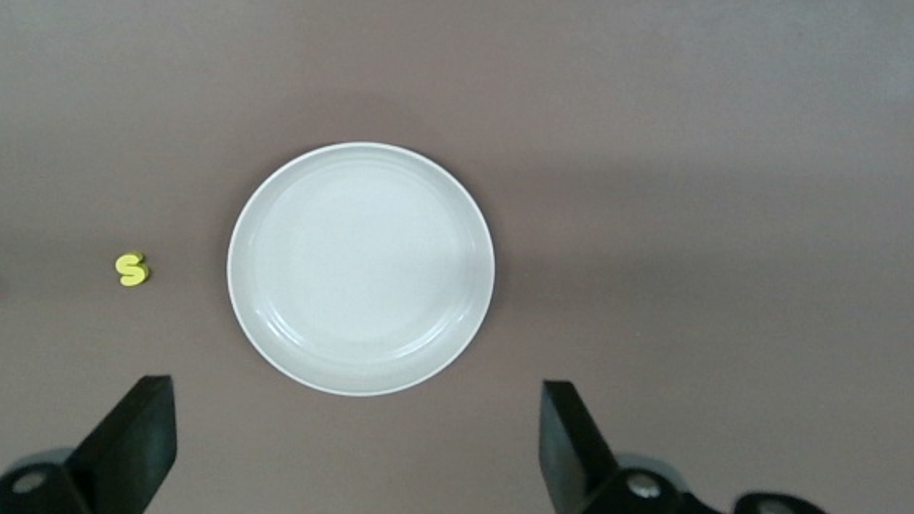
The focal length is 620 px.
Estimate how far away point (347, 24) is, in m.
0.454
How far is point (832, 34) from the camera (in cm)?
46.9
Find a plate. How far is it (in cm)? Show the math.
Pixel: (359, 265)
Endpoints: (227, 269), (493, 269)
Size in pixels = 493 − 227 = 266 px
Real size ≈ 19.8 cm
Depth = focal length × real size ÷ size in pixels = 620 × 19.8 ÷ 266 = 46.2 cm
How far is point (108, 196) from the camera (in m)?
0.469
